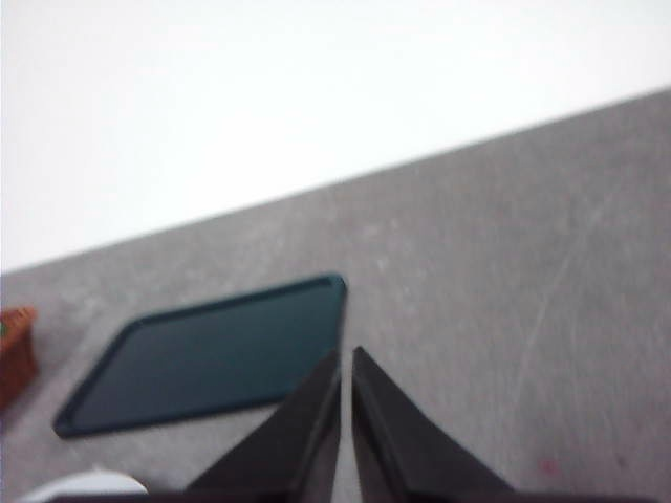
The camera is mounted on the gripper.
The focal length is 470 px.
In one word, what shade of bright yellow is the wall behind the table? White
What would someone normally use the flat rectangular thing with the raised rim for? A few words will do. Holding or carrying items
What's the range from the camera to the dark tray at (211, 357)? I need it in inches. Approximately 17.4 in.
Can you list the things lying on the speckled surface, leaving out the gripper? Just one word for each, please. There's a tray, plus a brownish-orange object cut off at the left edge and a white rounded one at the bottom left, which I can't name for sure.
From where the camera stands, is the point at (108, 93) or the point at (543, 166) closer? The point at (543, 166).
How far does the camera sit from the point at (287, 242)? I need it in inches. The point at (287, 242) sits about 24.0 in away.
